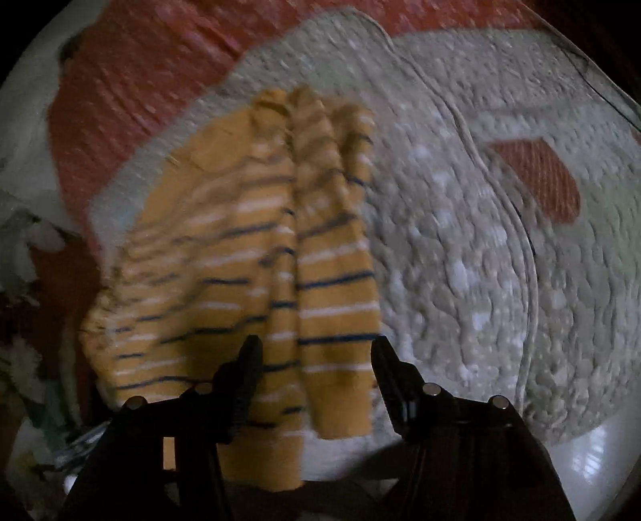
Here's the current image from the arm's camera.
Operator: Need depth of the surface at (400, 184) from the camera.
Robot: 129 mm
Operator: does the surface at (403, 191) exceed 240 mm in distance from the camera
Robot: No
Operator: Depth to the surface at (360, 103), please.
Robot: 158 mm
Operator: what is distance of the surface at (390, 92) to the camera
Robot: 141 mm
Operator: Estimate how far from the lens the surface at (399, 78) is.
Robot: 141 mm
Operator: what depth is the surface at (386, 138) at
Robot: 137 mm
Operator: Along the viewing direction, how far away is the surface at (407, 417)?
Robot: 66 mm
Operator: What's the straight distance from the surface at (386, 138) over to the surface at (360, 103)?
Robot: 52 mm
